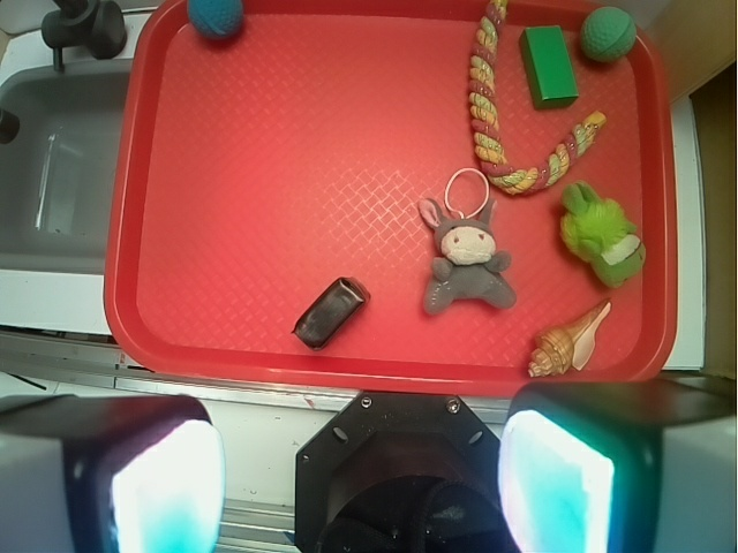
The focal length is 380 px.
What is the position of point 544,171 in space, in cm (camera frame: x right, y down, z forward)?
(14.0, -8.0, 26.7)

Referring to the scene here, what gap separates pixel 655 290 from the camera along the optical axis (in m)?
0.268

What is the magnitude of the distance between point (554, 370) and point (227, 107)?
0.308 m

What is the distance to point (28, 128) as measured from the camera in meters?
0.305

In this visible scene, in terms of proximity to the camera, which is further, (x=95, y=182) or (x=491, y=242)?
(x=95, y=182)

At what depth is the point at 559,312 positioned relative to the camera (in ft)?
0.906

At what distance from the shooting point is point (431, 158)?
283 millimetres

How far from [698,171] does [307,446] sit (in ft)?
1.253

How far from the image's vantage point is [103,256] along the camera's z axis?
0.965 ft

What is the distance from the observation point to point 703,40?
224 millimetres

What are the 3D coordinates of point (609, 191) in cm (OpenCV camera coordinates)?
(19.8, -6.9, 28.0)

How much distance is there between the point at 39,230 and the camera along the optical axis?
29.9 centimetres

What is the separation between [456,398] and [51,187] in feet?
1.195

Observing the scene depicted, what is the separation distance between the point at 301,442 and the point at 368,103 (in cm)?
26.0

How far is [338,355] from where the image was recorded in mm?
278

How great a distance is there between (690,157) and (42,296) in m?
0.548

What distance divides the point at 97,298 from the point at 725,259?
1.632 ft

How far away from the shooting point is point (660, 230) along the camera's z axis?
26.8 cm

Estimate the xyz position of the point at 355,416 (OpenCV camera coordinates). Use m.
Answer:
(0.004, 0.094, 0.264)
